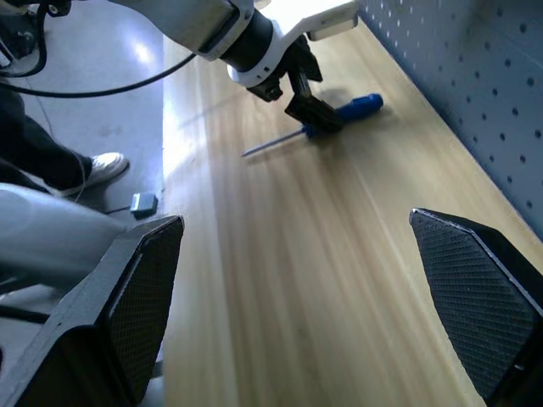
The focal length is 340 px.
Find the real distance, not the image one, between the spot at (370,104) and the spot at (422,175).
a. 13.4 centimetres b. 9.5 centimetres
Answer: b. 9.5 centimetres
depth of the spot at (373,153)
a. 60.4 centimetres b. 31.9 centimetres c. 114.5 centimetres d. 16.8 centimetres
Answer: b. 31.9 centimetres
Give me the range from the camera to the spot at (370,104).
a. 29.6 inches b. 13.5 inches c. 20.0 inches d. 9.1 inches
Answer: b. 13.5 inches
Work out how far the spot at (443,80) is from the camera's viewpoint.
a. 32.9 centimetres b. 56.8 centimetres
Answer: a. 32.9 centimetres
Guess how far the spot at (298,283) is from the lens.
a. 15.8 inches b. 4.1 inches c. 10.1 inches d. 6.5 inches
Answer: c. 10.1 inches
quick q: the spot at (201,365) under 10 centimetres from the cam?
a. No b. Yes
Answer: a. No
